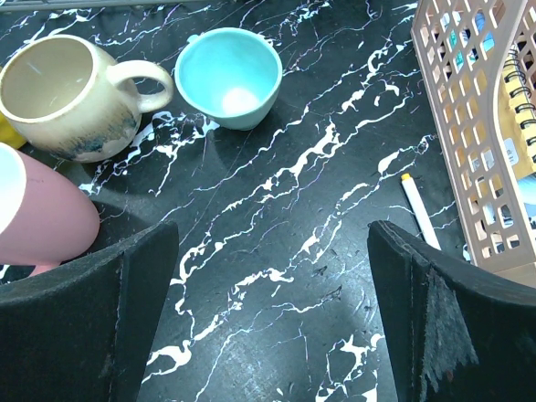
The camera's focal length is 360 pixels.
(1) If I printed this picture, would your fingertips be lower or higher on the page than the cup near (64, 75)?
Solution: In the picture, the fingertips appear lower than the cup near (64, 75).
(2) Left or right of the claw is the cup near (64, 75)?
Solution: Should be left.
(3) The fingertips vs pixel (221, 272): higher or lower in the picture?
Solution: The fingertips are higher in the picture.
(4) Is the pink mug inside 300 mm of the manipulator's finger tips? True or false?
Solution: True.
